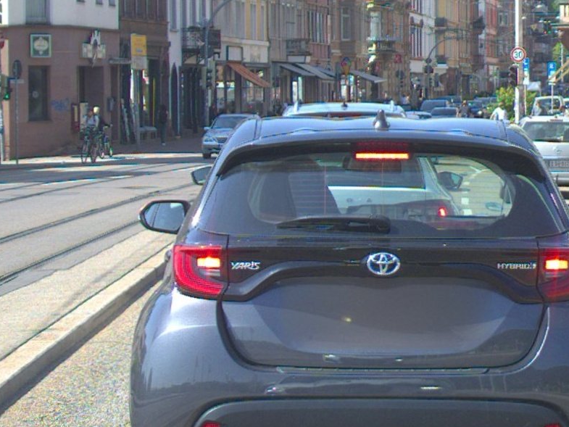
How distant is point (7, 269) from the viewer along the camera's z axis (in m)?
23.0

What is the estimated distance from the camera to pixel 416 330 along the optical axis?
8438 mm

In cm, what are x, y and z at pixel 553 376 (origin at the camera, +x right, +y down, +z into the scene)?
(90, 54, 828)

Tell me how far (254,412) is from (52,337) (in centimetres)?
723

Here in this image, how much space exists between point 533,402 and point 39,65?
68.1 meters

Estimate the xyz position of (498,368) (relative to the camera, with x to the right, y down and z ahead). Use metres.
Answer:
(0.72, 0.52, 8.36)

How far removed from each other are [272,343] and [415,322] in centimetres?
49

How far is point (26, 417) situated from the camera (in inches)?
475

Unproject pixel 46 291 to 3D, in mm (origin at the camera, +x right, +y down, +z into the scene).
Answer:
(-1869, 611, 19687)

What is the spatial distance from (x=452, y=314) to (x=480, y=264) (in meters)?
0.20

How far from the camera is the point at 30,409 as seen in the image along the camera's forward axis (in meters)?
12.5

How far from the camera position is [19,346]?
589 inches

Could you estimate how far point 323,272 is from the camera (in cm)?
834

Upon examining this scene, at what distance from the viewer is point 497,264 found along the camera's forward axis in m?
8.35

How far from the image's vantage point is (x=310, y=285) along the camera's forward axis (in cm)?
836

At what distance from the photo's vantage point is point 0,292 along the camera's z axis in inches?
801

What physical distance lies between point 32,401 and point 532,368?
198 inches
